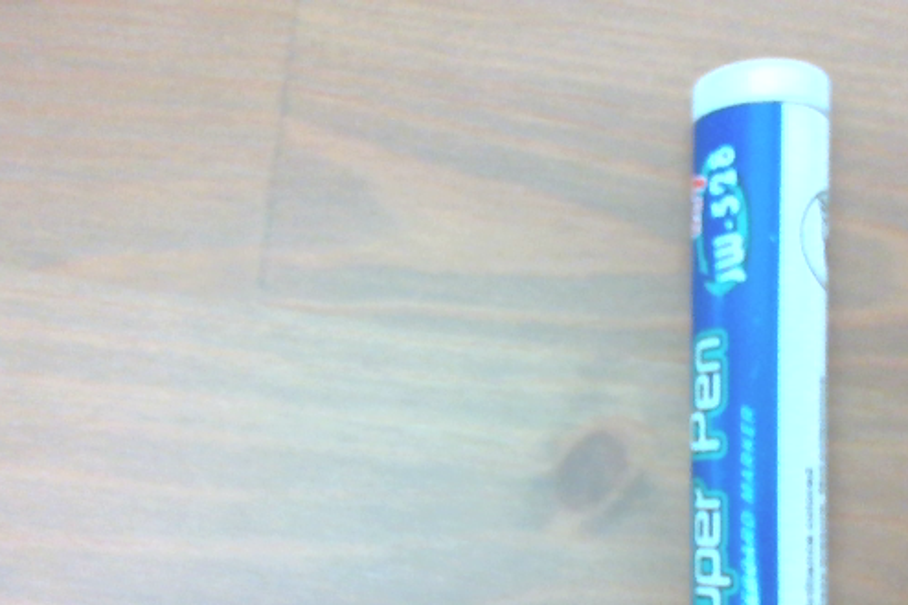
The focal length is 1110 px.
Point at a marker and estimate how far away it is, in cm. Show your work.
Location: (758, 479)
Edges: (692, 470), (826, 470)
Span in pixels = 826 - 692 = 134 px
Physical span: about 1.6 cm
Distance from the camera = focal length * physical span / span in pixels = 1110 * 1.6 / 134 = 13.3 cm
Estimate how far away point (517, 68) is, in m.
0.15
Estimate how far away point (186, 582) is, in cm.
15.3
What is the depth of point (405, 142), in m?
0.15
